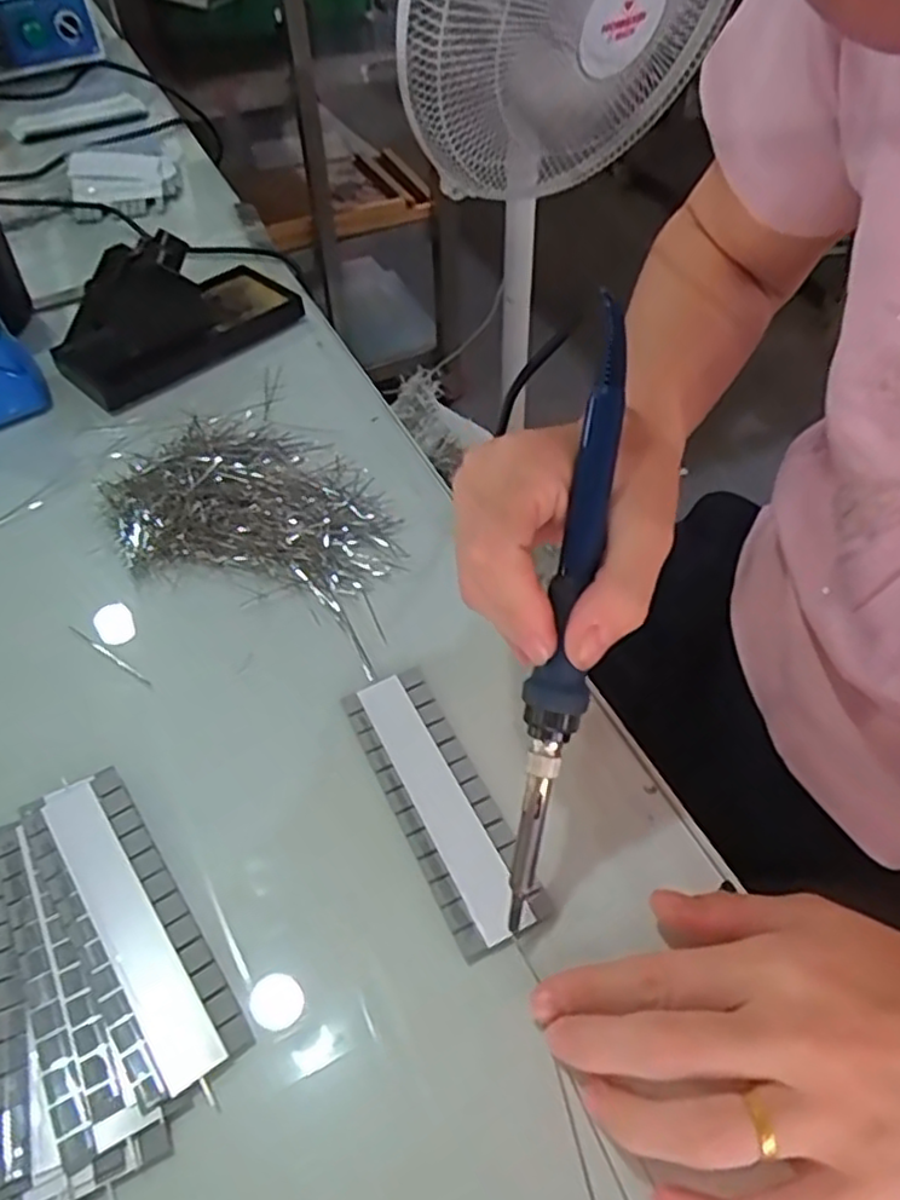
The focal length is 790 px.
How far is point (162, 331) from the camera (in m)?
0.506
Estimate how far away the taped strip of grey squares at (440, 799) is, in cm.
32.6
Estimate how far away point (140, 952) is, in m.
0.291
